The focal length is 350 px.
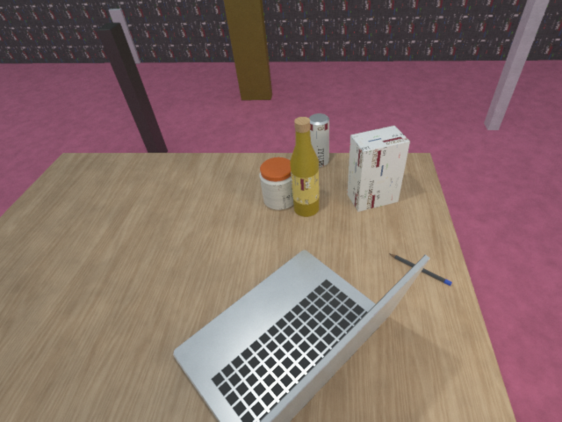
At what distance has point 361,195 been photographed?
2.520 feet

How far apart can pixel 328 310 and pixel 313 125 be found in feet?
1.48

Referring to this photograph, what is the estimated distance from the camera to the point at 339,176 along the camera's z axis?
0.90 metres

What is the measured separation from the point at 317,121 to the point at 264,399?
1.989 feet

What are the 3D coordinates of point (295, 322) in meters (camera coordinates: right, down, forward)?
(0.025, 0.193, 0.604)

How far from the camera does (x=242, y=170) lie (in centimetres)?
95.3

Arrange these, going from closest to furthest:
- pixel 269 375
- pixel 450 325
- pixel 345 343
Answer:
1. pixel 345 343
2. pixel 269 375
3. pixel 450 325

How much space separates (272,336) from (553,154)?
2.08 m

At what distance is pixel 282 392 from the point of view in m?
0.53

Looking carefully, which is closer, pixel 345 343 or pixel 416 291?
pixel 345 343

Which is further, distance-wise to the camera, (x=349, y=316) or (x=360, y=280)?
(x=360, y=280)

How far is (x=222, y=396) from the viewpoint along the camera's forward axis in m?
0.53

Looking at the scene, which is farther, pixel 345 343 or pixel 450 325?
pixel 450 325

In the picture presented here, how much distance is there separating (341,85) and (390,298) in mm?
2574

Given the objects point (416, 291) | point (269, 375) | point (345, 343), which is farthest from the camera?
point (416, 291)

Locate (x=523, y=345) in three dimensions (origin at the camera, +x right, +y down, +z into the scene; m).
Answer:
(0.833, 0.462, 1.176)

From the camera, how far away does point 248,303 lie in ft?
2.10

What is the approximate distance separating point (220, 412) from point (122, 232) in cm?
48.4

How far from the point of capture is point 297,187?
2.464 feet

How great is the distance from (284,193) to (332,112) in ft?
5.89

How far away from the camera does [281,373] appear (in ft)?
1.79

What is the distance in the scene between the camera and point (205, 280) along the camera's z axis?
70.1 centimetres

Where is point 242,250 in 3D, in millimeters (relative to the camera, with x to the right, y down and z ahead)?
(-82, 84, 750)
